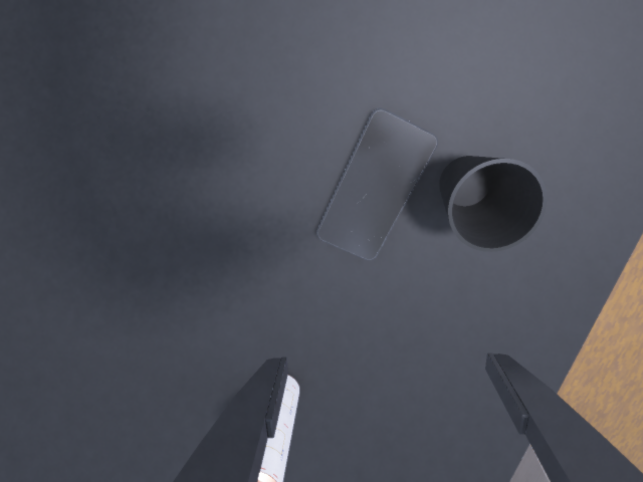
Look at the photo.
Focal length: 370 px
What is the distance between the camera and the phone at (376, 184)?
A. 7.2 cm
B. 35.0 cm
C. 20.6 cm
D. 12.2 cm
B. 35.0 cm
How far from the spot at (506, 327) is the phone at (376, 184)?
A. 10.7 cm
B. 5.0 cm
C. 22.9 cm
C. 22.9 cm
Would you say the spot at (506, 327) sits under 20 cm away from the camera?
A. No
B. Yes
A. No
